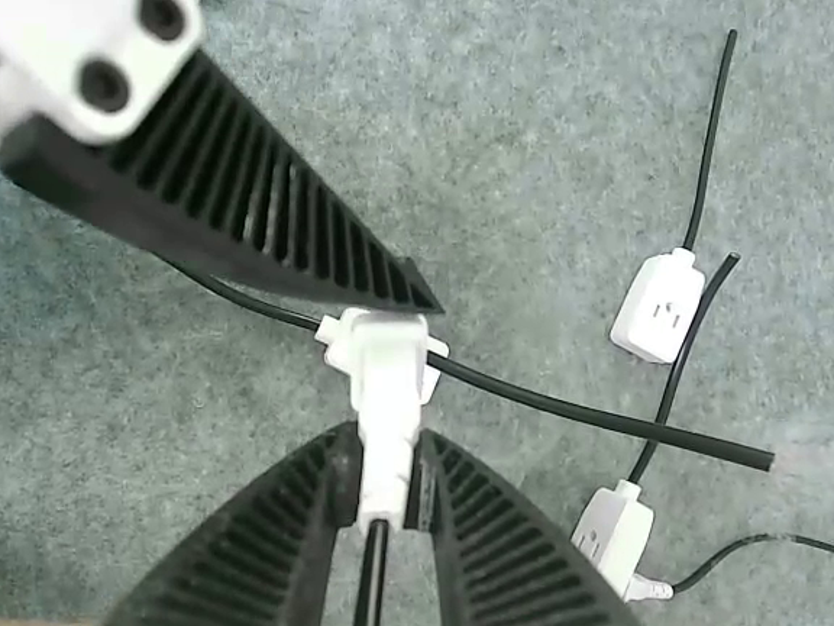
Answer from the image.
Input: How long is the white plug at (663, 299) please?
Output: It measures roughly 5.9 cm.
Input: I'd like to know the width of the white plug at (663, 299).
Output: About 3.4 cm.
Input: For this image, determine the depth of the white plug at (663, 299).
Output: That's 32.3 cm.
